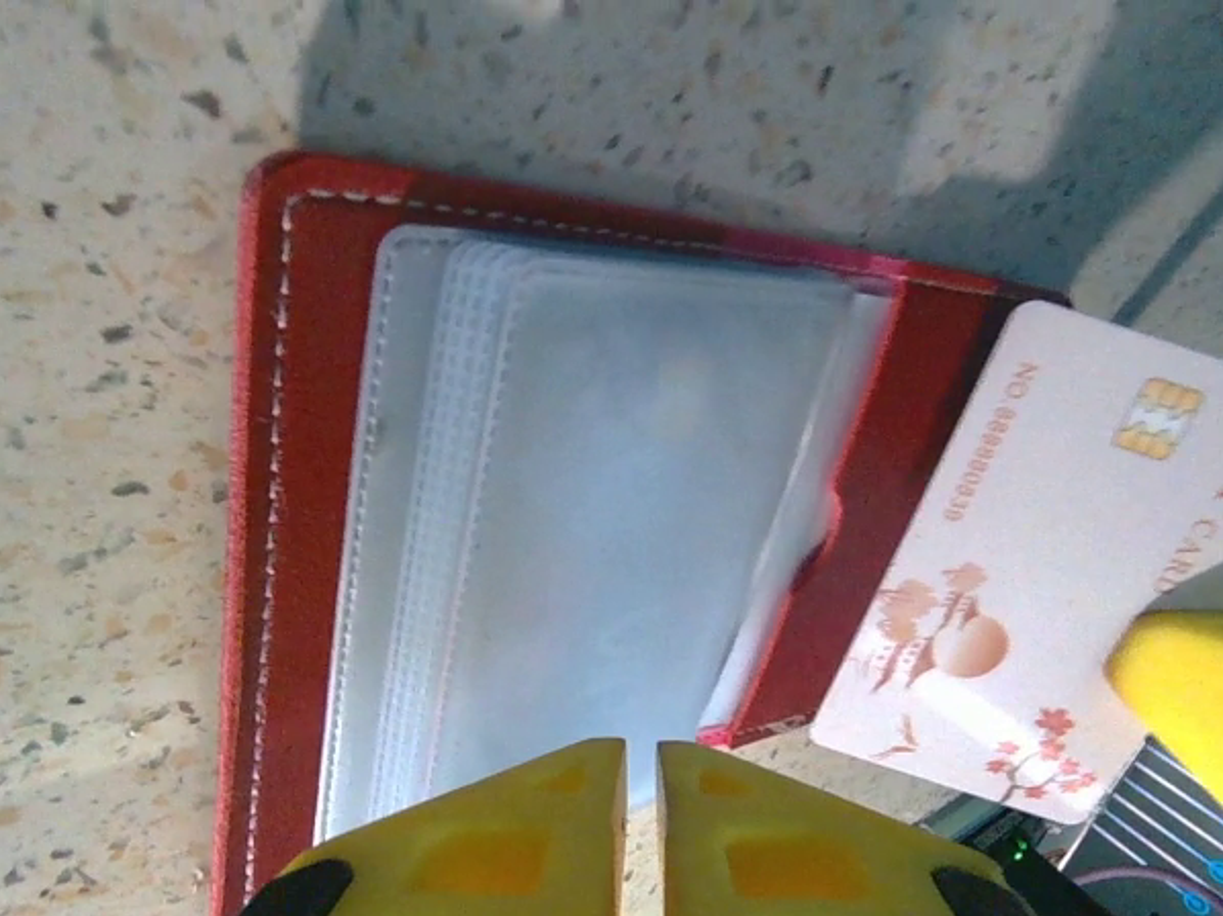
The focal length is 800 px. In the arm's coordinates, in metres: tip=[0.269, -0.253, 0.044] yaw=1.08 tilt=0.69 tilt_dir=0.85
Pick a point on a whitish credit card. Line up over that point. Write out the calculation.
Whitish credit card: at (1039, 555)
Going straight down, the gripper lands at: (540, 669)
Error right in the picture: about 0.079 m
Error up in the picture: about -0.003 m
Picture right, in the arm's axes = (cos(yaw), sin(yaw)) = (cos(1.08), sin(1.08)) = (0.471, 0.882)
Picture up, in the arm's axes = (-sin(yaw), cos(yaw)) = (-0.882, 0.471)
Move = error right * picture right + error up * picture up = 0.079 * (0.471, 0.882) + (-0.003) * (-0.882, 0.471) = (0.040, 0.068) m
Goal = tip + move = (0.269, -0.253) + (0.040, 0.068) = (0.309, -0.185) m
Length of the move = sqrt(0.040^2 + 0.068^2) = 0.079 m
Lined up to begin with (within 0.02 m)? 0.079 >= 0.02, so no
